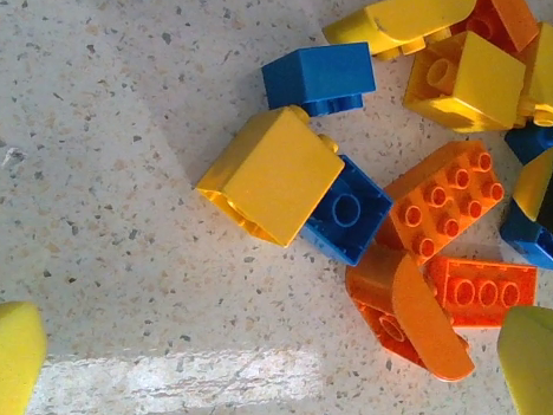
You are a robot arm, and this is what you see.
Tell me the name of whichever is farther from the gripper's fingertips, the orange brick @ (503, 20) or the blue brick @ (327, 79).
the orange brick
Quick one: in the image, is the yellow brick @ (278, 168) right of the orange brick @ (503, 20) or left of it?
left
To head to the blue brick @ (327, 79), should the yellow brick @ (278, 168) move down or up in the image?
up
